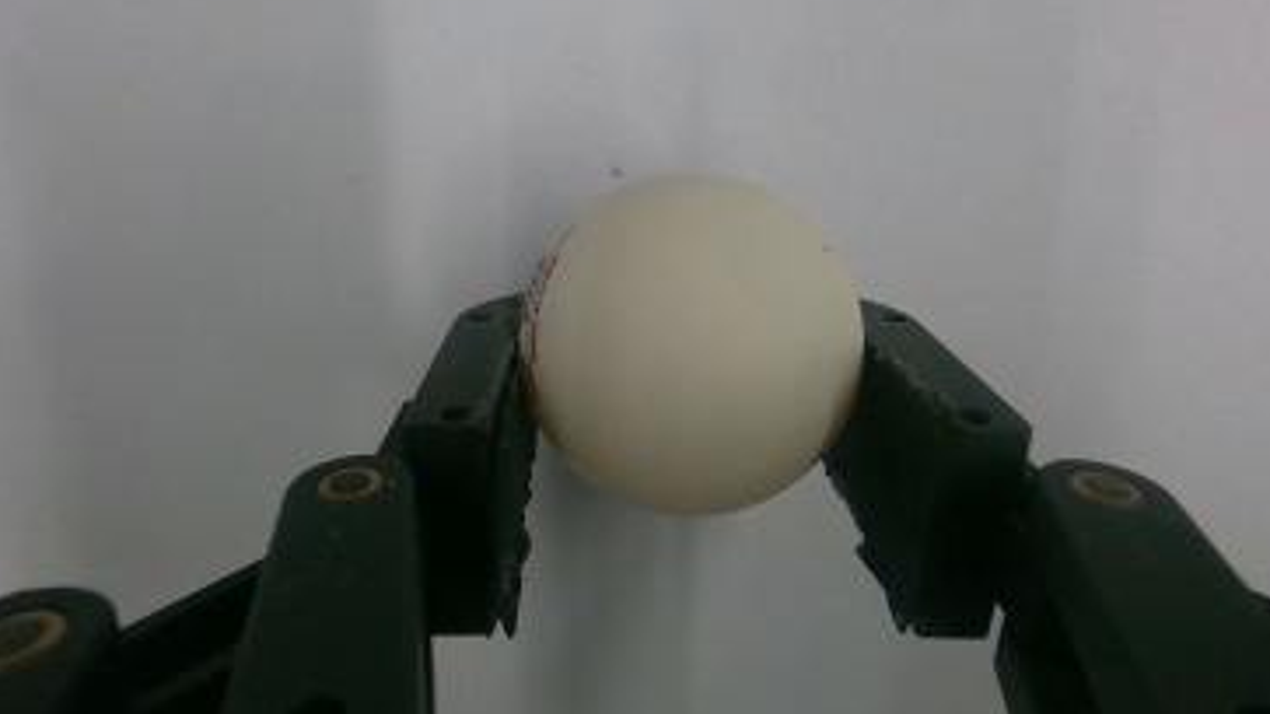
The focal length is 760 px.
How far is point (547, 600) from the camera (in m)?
0.14
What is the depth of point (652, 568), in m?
0.14
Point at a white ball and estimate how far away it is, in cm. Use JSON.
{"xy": [687, 344], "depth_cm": 6.6}
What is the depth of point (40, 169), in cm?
11.8
